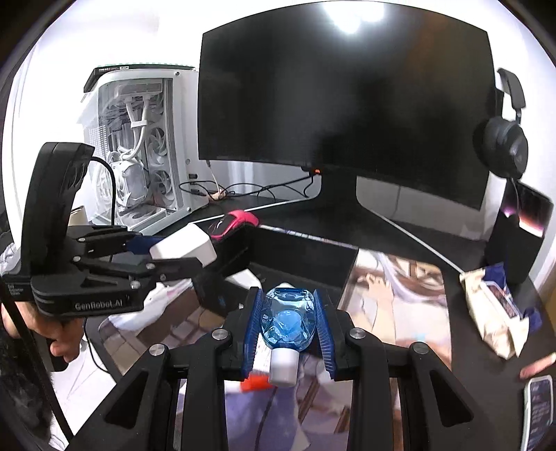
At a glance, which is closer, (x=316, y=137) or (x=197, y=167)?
(x=316, y=137)

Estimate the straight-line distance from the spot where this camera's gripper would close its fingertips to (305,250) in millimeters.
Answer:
162

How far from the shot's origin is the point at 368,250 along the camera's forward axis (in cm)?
38.1

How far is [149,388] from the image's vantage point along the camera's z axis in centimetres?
4.5

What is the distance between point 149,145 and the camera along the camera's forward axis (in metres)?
0.452

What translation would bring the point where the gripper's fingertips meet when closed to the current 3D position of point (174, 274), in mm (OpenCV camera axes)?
(-90, -10, 19)

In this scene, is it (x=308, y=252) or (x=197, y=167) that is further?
(x=197, y=167)

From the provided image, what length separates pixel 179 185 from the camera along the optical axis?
475mm

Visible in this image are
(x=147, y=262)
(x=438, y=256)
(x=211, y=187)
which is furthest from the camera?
(x=211, y=187)

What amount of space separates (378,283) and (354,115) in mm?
270

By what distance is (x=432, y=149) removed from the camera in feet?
0.835

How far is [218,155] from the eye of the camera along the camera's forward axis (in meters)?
0.441

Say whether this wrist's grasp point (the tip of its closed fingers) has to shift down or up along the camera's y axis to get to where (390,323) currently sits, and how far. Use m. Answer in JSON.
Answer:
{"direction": "down", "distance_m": 0.067}

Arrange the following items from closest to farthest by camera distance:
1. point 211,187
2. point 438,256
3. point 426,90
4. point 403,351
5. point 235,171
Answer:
1. point 403,351
2. point 426,90
3. point 438,256
4. point 211,187
5. point 235,171

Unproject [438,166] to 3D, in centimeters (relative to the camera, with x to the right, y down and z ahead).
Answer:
(24.0, -12.0, 26.2)

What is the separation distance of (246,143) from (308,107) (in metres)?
0.148

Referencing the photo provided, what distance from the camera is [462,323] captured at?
0.211 m

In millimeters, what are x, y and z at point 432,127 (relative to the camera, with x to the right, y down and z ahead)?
(223, -177, 239)

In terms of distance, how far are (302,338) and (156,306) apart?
259 millimetres

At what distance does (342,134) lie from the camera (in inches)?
12.28

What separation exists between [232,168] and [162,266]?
64.7 centimetres

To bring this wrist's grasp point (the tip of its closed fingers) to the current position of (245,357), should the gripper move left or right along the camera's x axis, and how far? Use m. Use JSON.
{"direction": "left", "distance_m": 0.017}

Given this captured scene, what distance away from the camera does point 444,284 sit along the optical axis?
28.4cm

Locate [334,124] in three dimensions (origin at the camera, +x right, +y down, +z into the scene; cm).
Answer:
(7.7, -19.4, 31.0)

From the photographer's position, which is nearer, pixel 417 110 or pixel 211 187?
pixel 417 110

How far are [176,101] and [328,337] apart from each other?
21.82 inches

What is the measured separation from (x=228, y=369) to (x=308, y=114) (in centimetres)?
37.2
